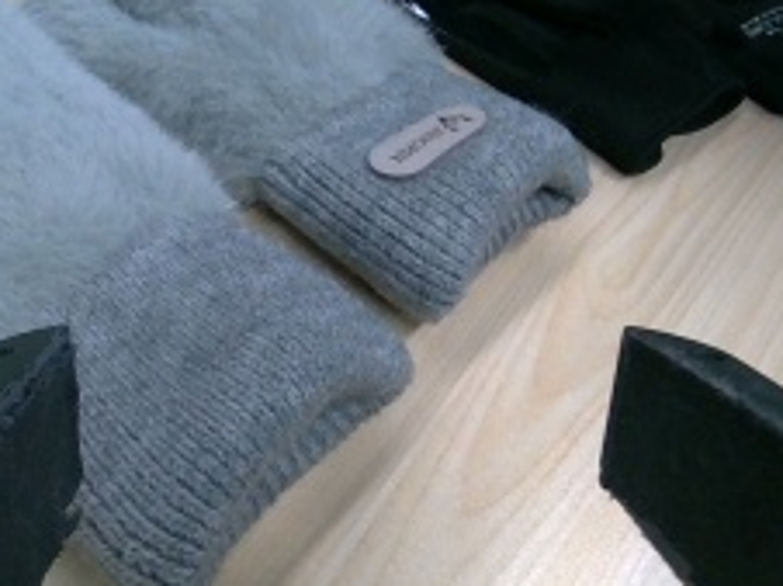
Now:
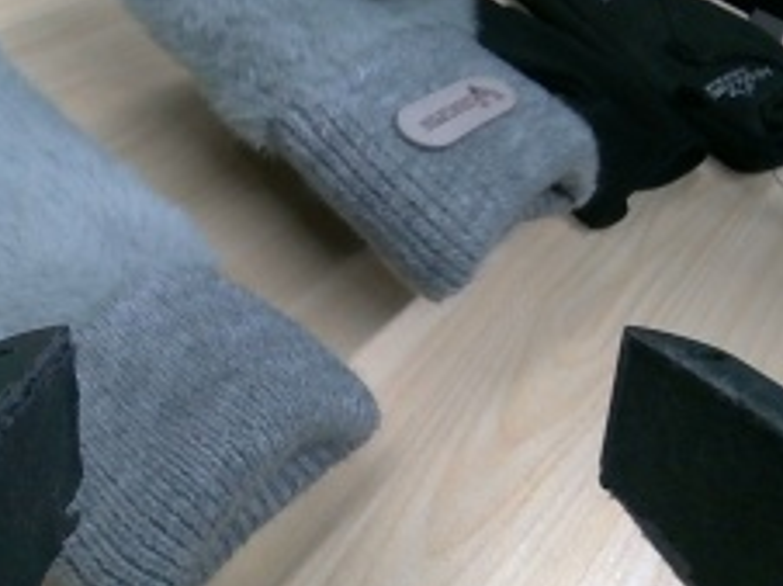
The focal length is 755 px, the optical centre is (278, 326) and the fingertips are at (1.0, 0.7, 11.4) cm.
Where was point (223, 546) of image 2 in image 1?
[251, 507]
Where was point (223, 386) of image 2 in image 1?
[250, 337]
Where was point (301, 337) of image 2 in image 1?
[330, 285]
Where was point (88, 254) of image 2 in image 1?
[101, 200]
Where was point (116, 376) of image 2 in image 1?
[134, 328]
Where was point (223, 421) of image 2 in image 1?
[251, 374]
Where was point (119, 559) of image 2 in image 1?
[144, 521]
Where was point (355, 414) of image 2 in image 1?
[388, 366]
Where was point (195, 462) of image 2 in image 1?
[223, 418]
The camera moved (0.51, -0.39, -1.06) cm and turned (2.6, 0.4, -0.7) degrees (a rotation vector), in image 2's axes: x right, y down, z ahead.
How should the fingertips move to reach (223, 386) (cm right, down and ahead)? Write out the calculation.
In image 1: (250, 337)
Lens distortion: small
With the camera's turn undone = (250, 337) rotated by (-2.6, -0.4, 0.7) degrees = (244, 371)
Disparity in x = 244 - 223 = 21 px
Pixels from centre = 244 - 278 = -34 px
Depth = (focal length * move right - pixels from centre * move ahead) / disparity = (755 * 0.51 - (-34) * (-1.06)) / 21 = (385.05 - 36.04) / 21 = 349.01 / 21 = 16.6 cm
Right of the camera = (x - centre x) * depth / focal length = (223 - 278) * 16.6 / 755 = -1.2 cm
Down from the camera = (y - centre y) * depth / focal length = (386 - 326) * 16.6 / 755 = 1.3 cm
Offset = (right, down, depth) - fingertips = (-1.2, 1.3, 16.6) - (1.0, 0.7, 11.4) = (-2.2, 0.6, 5.2) cm
Between the fingers? no
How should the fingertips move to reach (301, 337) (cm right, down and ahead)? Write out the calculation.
In image 1: (330, 285)
Lens distortion: small
With the camera's turn undone = (330, 285) rotated by (-2.6, -0.4, 0.7) degrees = (325, 320)
Disparity in x = 325 - 301 = 24 px
Pixels from centre = 325 - 278 = 47 px
Depth = (focal length * move right - pixels from centre * move ahead) / disparity = (755 * 0.51 - 47 * (-1.06)) / 24 = (385.05 - (-49.82)) / 24 = 434.87 / 24 = 18.1 cm
Right of the camera = (x - centre x) * depth / focal length = (301 - 278) * 18.1 / 755 = 0.6 cm
Down from the camera = (y - centre y) * depth / focal length = (337 - 326) * 18.1 / 755 = 0.3 cm
Offset = (right, down, depth) - fingertips = (0.6, 0.3, 18.1) - (1.0, 0.7, 11.4) = (-0.4, -0.4, 6.7) cm
Between the fingers? no
